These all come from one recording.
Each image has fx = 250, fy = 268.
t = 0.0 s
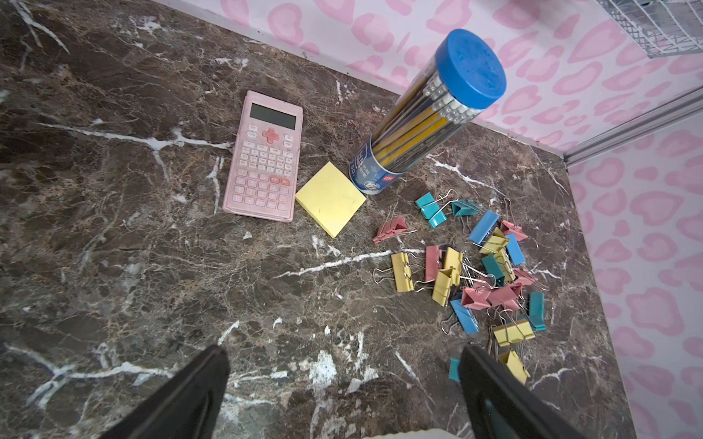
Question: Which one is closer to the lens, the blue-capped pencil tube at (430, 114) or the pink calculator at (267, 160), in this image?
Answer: blue-capped pencil tube

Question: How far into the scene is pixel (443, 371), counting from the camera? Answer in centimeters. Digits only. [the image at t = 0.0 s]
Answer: 34.9

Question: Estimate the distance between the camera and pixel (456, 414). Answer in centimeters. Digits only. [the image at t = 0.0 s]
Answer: 33.8

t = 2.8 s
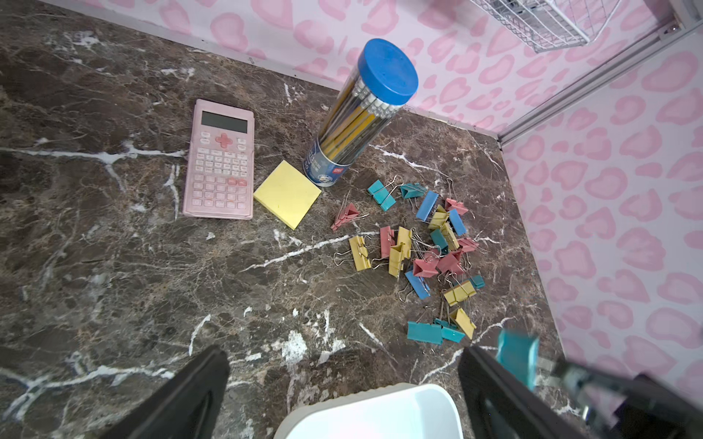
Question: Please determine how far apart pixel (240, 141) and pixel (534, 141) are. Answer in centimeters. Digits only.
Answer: 80.7

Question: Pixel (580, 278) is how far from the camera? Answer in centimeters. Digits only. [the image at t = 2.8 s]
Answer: 62.9

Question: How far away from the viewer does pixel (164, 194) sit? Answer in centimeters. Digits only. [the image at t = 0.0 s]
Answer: 27.6

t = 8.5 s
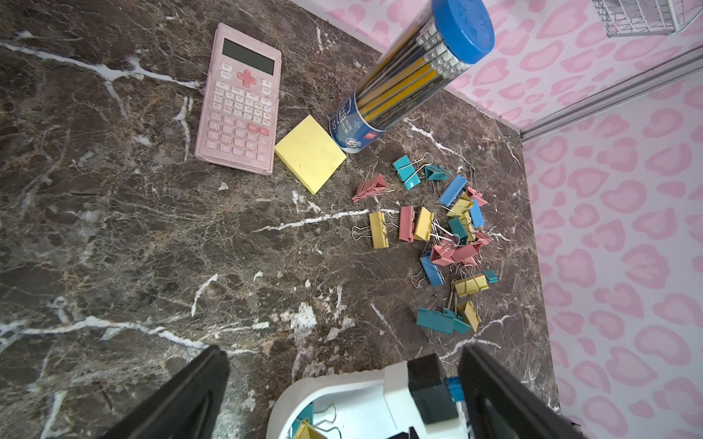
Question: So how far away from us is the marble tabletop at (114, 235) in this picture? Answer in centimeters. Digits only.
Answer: 22.4

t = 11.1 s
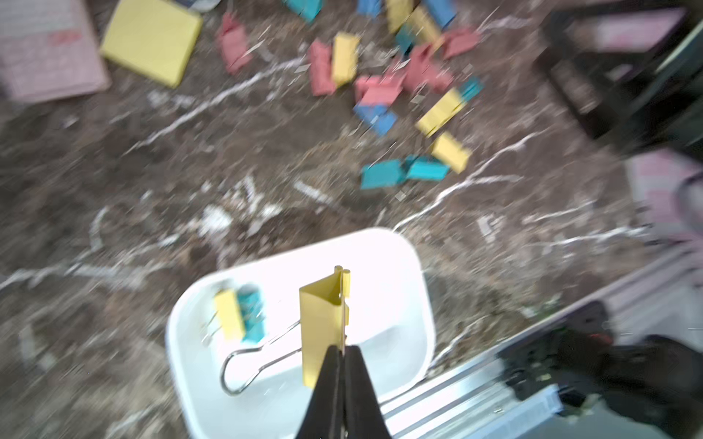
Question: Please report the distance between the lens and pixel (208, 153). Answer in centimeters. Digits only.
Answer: 28.4

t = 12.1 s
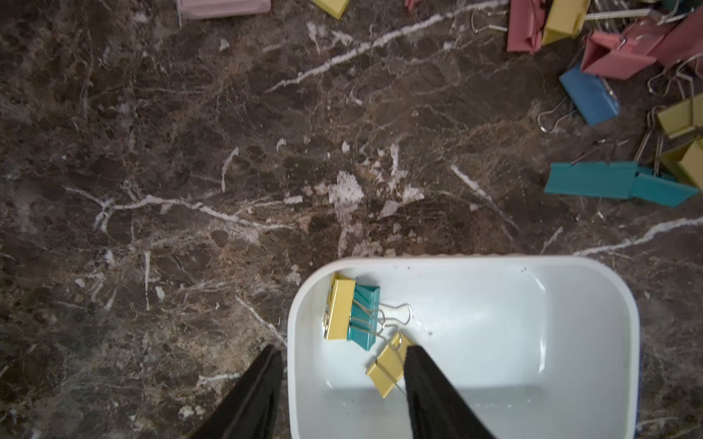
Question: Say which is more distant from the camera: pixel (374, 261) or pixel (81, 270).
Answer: pixel (81, 270)

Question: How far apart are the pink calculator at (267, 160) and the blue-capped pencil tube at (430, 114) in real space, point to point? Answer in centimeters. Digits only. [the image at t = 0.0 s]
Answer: 20.0

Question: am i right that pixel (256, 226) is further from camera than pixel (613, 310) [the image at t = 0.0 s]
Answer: No.

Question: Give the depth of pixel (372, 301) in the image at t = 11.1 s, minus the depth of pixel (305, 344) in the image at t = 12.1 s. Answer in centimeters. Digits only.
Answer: 11.6

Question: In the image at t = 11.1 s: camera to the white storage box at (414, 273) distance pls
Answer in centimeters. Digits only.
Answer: 26.3

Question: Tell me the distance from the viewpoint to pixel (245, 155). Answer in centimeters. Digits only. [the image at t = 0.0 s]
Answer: 30.6

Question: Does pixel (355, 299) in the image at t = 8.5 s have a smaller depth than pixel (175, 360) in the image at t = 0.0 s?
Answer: No.

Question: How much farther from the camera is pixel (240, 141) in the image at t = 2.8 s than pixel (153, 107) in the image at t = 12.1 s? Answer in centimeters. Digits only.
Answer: 12.1

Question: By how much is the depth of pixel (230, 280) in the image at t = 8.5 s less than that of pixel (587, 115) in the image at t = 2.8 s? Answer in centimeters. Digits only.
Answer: 35.8

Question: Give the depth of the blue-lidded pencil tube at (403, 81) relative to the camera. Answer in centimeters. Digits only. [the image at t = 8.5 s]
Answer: 25.2

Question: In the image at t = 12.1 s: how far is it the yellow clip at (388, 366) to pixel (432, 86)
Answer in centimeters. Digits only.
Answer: 24.6

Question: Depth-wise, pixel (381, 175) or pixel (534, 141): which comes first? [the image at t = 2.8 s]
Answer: pixel (381, 175)

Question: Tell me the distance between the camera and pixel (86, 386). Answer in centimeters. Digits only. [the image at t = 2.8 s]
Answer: 23.3

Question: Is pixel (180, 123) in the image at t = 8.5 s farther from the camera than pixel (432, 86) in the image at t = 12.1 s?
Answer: Yes.

